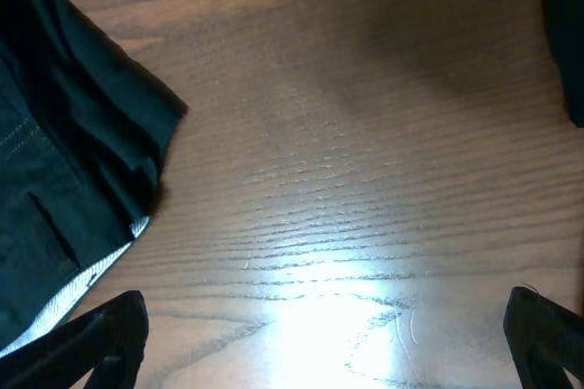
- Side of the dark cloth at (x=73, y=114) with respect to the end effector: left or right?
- Left
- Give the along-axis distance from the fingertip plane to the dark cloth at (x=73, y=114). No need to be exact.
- ~16 cm
